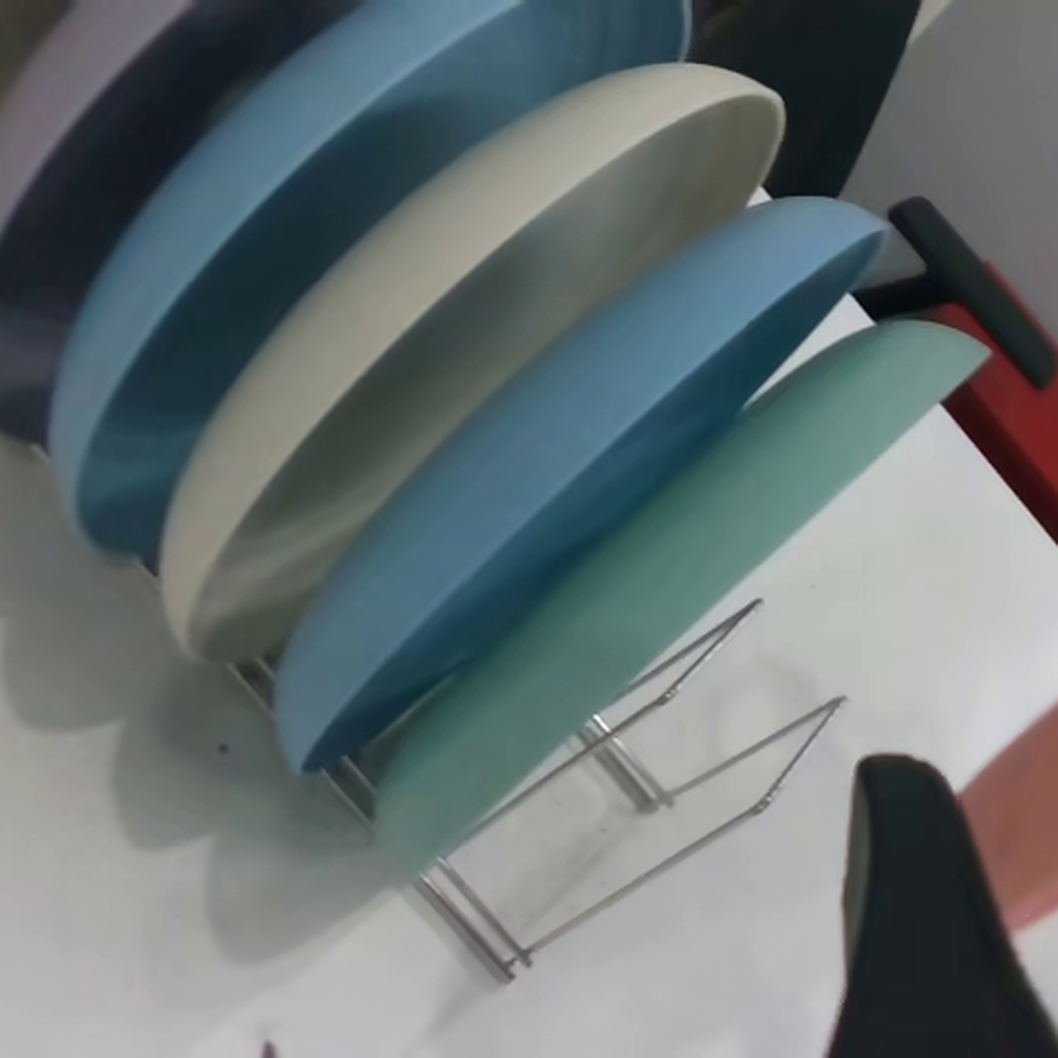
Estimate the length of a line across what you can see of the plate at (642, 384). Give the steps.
Physical size ≈ 17.7 cm
Opposite edges: (279, 718), (839, 203)
Size in pixels = √((839 − 279)² + (718 − 203)²) = 761 px
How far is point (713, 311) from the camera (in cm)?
27.6
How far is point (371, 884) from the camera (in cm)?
38.7
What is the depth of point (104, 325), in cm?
28.2
